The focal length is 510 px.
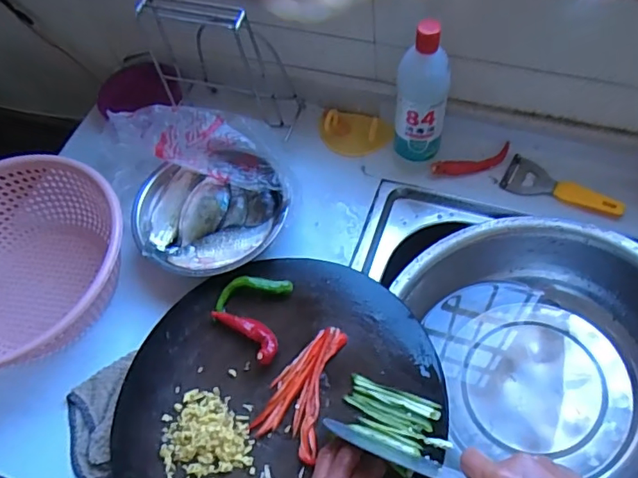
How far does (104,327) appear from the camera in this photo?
63.6 centimetres

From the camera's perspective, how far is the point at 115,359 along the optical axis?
2.010 ft

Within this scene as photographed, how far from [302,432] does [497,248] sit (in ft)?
1.12

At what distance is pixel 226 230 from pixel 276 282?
0.341 ft

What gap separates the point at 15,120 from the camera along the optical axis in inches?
41.03

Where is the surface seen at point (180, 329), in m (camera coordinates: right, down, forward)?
(-0.152, 0.099, 0.573)

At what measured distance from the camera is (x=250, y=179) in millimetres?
634

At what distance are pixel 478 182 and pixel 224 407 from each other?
42.0 centimetres

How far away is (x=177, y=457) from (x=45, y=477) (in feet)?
0.54

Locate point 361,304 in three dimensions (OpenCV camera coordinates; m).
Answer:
(0.048, 0.073, 0.571)

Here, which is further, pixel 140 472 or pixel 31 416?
pixel 31 416

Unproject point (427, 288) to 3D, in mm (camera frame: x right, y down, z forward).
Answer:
(141, 64, 657)

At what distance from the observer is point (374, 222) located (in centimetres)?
66.1

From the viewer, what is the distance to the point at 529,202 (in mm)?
650

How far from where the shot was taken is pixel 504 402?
616mm

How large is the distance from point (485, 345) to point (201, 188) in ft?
1.36

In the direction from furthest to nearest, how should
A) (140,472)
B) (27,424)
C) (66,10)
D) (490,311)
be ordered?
(66,10) → (490,311) → (27,424) → (140,472)

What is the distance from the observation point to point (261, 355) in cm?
52.7

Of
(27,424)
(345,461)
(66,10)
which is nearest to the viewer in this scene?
(345,461)

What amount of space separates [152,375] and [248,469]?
142mm

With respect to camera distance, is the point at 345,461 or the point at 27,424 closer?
the point at 345,461

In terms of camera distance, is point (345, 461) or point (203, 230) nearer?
point (345, 461)

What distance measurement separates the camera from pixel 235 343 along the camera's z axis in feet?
1.83
